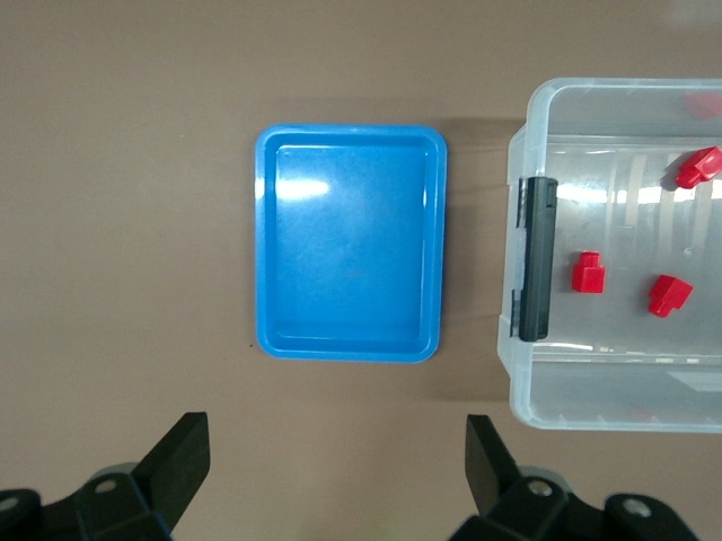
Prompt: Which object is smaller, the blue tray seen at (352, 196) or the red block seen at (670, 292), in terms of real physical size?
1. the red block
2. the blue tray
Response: 1. the red block

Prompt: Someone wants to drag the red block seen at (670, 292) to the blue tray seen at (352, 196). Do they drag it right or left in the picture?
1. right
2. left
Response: 2. left

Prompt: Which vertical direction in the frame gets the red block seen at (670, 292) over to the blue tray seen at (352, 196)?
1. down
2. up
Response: 2. up

